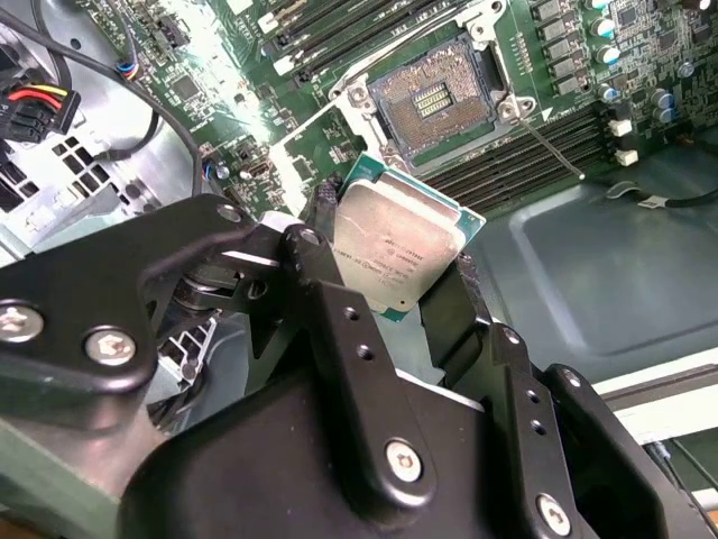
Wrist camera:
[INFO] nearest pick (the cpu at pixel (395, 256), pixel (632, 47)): the cpu at pixel (395, 256)
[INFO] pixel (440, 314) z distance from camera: 144 mm
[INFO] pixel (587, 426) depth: 100 mm
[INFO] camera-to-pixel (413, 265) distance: 149 mm
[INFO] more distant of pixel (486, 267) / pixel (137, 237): pixel (486, 267)
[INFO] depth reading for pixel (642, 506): 84 mm
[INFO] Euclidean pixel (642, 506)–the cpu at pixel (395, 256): 90 mm
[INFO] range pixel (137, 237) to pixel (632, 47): 267 mm
